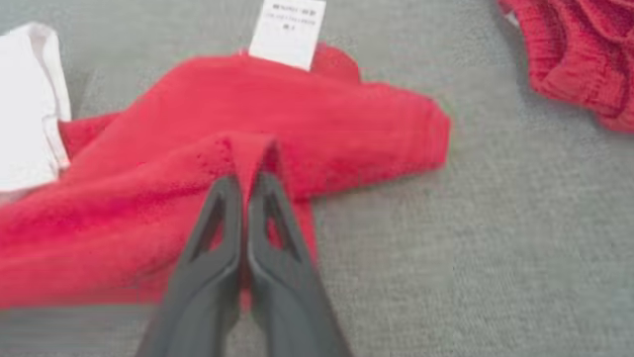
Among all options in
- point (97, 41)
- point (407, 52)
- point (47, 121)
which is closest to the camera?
point (47, 121)

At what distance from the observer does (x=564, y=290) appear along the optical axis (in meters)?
0.174

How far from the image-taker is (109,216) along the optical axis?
0.153 m

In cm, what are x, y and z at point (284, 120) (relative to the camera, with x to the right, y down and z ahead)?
(-1.2, -2.3, 18.5)

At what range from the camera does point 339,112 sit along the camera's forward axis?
0.186 m

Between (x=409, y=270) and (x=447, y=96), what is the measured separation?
0.291ft

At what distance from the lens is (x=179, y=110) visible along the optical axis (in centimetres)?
19.4

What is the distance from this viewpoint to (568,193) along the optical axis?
7.65 inches

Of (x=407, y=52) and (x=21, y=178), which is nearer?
(x=21, y=178)

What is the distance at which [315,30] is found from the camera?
0.210 meters

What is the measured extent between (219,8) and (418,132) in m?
0.164

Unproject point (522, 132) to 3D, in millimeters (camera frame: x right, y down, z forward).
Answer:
(86, -20, 212)

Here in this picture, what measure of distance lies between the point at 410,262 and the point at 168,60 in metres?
0.169

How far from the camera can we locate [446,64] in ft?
0.785

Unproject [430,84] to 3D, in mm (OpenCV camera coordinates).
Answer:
(53, -45, 232)

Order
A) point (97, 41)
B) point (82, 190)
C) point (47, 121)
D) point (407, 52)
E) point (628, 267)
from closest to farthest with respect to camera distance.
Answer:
point (82, 190) → point (628, 267) → point (47, 121) → point (407, 52) → point (97, 41)

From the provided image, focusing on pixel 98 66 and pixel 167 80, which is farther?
pixel 98 66

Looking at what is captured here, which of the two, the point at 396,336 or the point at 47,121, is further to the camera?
the point at 47,121

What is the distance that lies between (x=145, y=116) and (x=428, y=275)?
0.418 feet

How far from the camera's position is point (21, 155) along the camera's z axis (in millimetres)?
190

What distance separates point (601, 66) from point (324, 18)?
138 millimetres

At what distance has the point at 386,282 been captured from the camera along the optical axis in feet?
0.584

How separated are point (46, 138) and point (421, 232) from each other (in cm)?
16.0
